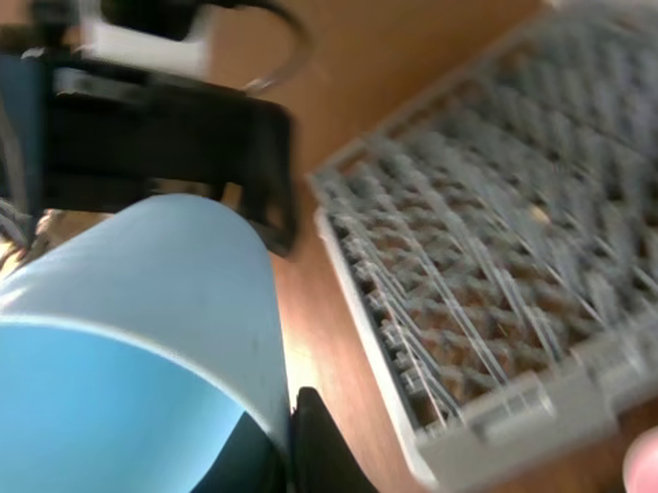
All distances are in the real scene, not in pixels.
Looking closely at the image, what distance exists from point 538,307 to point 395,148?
1.142 feet

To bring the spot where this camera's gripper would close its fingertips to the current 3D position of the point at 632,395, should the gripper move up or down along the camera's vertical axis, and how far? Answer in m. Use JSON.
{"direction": "down", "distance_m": 0.083}

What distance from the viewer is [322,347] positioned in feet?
2.014

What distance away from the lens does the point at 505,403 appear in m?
0.360

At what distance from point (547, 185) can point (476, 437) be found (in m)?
0.330

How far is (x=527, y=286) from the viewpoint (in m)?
0.504

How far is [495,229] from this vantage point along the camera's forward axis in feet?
1.861

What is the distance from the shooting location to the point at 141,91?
0.656ft

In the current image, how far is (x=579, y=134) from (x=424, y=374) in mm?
356

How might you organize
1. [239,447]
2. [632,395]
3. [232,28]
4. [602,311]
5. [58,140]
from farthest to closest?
[232,28], [602,311], [632,395], [58,140], [239,447]

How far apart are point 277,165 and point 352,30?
0.636 meters

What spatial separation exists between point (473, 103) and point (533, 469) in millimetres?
516

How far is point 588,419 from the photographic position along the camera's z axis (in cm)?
37.9

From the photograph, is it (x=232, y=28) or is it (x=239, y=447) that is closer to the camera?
(x=239, y=447)

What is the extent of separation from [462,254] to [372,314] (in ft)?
0.440

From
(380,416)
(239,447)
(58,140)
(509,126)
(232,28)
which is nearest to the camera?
(239,447)

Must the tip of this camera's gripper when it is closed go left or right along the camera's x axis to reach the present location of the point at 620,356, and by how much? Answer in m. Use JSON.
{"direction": "right", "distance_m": 0.226}

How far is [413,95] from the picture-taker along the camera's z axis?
79.6cm

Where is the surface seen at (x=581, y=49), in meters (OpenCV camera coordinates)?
(0.347, -0.272, 0.645)

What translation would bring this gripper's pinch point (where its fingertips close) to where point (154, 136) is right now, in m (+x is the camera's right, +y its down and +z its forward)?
(-0.077, -0.089, 0.118)

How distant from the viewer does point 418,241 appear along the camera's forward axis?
0.614 meters

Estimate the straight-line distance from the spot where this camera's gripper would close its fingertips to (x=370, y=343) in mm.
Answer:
454

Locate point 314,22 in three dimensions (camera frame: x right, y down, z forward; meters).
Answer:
(-0.025, -0.370, 0.731)

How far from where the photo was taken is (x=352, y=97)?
2.670 ft

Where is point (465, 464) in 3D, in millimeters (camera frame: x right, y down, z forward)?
(114, 184, 386)

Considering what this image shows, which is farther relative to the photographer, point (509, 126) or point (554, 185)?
point (509, 126)

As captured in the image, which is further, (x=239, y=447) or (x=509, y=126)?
(x=509, y=126)
